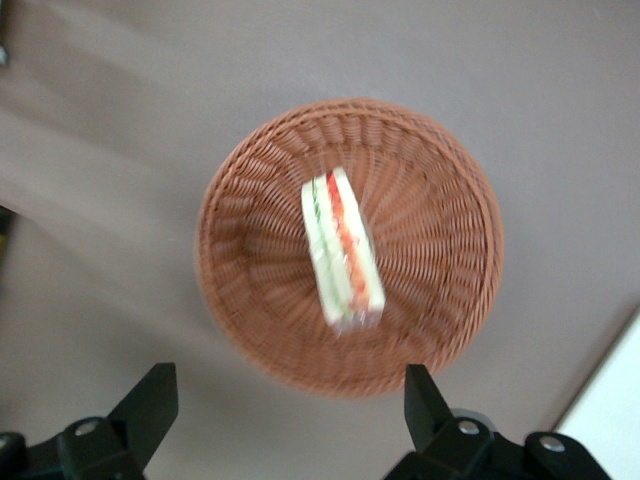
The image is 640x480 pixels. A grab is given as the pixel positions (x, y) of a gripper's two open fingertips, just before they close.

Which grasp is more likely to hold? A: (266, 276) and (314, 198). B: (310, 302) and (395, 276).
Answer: B

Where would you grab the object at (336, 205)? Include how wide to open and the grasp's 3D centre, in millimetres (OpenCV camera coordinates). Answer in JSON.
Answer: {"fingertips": [[308, 289], [391, 271]], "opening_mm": 73, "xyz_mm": [23, 30, 331]}

